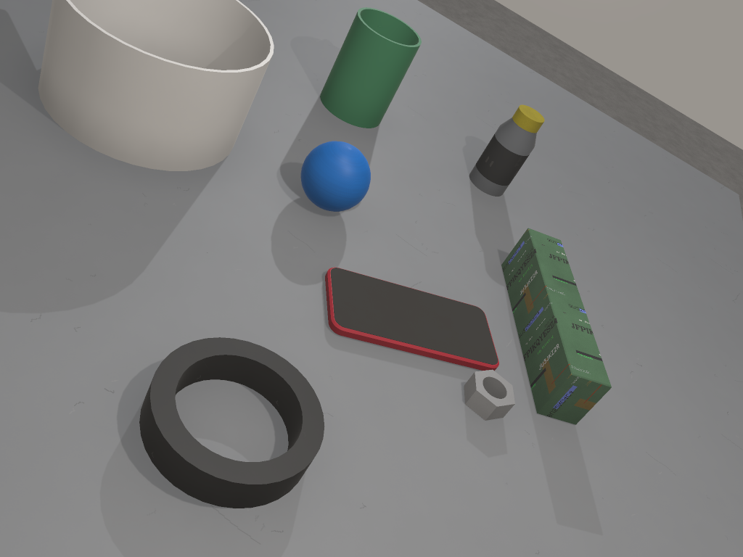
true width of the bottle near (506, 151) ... 0.041 m
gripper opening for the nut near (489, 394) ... 0.036 m
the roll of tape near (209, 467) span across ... 0.101 m
